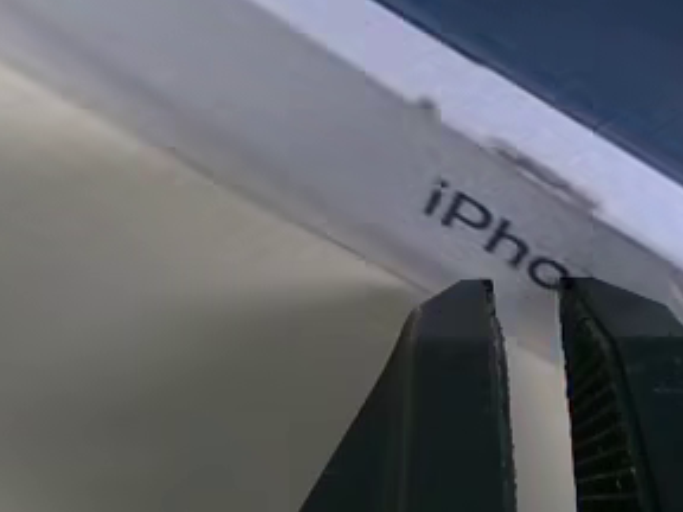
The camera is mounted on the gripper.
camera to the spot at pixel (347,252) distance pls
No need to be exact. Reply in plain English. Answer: I'd estimate 12 cm.
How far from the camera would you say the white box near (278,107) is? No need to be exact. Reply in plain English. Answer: 10 cm, roughly.
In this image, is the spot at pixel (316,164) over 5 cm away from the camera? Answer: yes
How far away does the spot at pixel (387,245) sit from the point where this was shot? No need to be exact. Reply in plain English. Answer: Approximately 11 cm.
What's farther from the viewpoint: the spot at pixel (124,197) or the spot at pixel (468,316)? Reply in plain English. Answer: It's the spot at pixel (124,197).
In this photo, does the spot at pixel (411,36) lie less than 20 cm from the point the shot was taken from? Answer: yes
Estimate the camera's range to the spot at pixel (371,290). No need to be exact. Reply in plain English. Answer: Approximately 12 cm.
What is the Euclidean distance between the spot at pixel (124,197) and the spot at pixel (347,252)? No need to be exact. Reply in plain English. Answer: The distance is about 3 cm.
